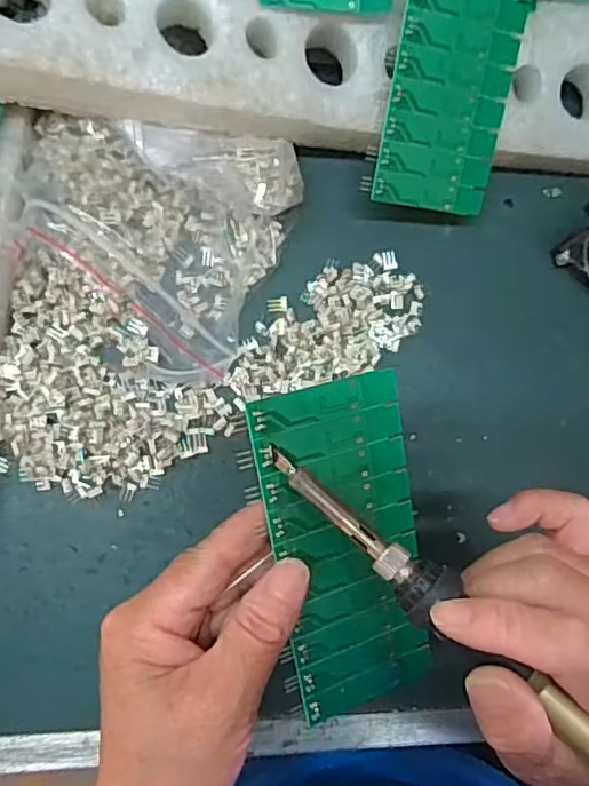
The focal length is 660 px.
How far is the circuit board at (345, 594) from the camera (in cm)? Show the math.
Opposite edges: (316, 386), (377, 699)
Physical span ≈ 13.0 cm
Span in the image = √((377 − 316)² + (699 − 386)²) = 319 px
Distance = focal length × physical span ÷ span in the image = 660 × 13.0 ÷ 319 = 26.9 cm
